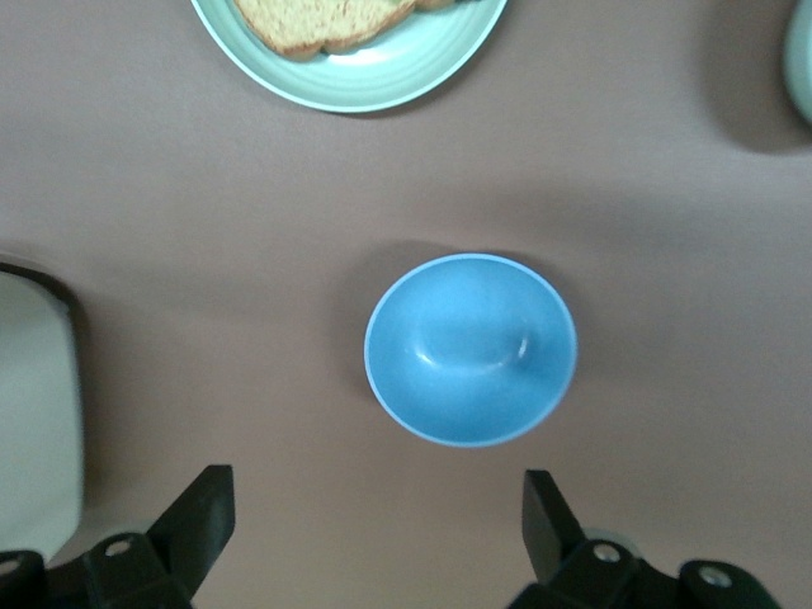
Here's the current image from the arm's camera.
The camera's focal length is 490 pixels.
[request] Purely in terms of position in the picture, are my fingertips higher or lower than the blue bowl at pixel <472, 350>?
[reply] lower
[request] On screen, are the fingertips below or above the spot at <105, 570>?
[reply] above
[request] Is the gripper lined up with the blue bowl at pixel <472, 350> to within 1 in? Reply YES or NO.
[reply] NO
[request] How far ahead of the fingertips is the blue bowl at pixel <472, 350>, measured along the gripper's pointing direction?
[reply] approx. 20.2 cm
